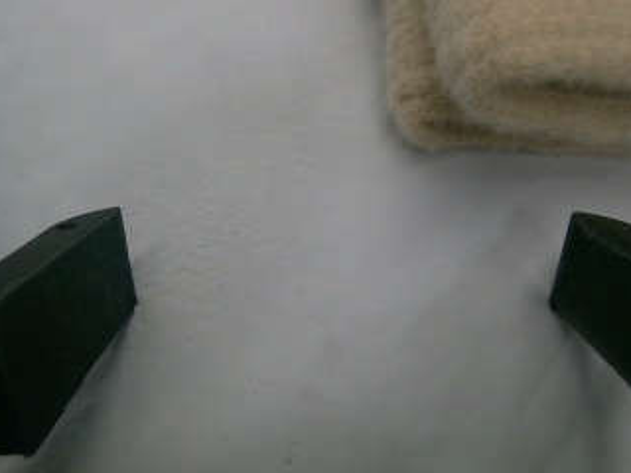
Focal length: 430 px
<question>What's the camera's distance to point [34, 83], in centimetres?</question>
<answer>11.8 cm</answer>
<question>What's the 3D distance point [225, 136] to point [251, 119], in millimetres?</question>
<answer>9 mm</answer>
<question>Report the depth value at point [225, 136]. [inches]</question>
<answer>4.5 in</answer>
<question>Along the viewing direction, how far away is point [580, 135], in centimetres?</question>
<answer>9.4 cm</answer>
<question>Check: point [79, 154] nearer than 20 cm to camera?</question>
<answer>Yes</answer>
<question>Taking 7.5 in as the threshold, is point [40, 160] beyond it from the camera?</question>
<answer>No</answer>
